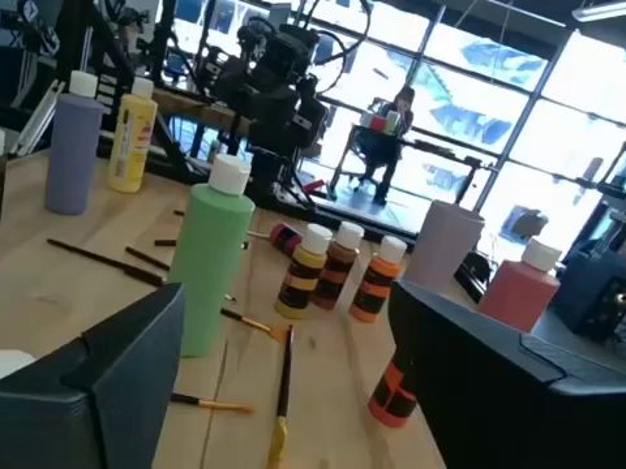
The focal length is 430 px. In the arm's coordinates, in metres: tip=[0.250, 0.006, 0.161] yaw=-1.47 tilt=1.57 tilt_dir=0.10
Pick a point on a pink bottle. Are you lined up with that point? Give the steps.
Pink bottle: at (522, 288)
Where the gripper would land if lowered vertically: below the image
Offset right in the image ~ 0.251 m
Offset up in the image ~ 0.240 m
Image right, in the arm's axes = (cos(yaw), sin(yaw)) = (cos(-1.47), sin(-1.47)) = (0.101, -0.995)
Image up, in the arm's axes = (-sin(yaw), cos(yaw)) = (0.995, 0.101)
Move = offset right * image right + offset up * image up = 0.251 * (0.101, -0.995) + 0.240 * (0.995, 0.101) = (0.264, -0.226) m
New position = tip + move = (0.250, 0.006) + (0.264, -0.226) = (0.514, -0.220) m
Distance to move = sqrt(0.264**2 + (-0.226)**2) = 0.348 m
Lined up (within 0.02 m)? 0.348 >= 0.02, so no
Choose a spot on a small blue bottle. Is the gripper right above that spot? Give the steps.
Small blue bottle: at (78, 116)
Where the gripper would land if lowered vertically: below the image
Offset right in the image ~ -0.202 m
Offset up in the image ~ 0.380 m
Image right, in the arm's axes = (cos(yaw), sin(yaw)) = (cos(-1.47), sin(-1.47)) = (0.101, -0.995)
Image up, in the arm's axes = (-sin(yaw), cos(yaw)) = (0.995, 0.101)
Move = offset right * image right + offset up * image up = -0.202 * (0.101, -0.995) + 0.380 * (0.995, 0.101) = (0.358, 0.239) m
New position = tip + move = (0.250, 0.006) + (0.358, 0.239) = (0.608, 0.245) m
Distance to move = sqrt(0.358**2 + 0.239**2) = 0.430 m
Lined up (within 0.02 m)? 0.430 >= 0.02, so no
